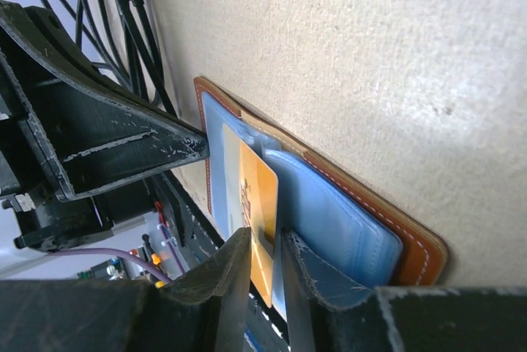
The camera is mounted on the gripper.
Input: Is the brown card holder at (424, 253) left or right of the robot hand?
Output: Right, I think.
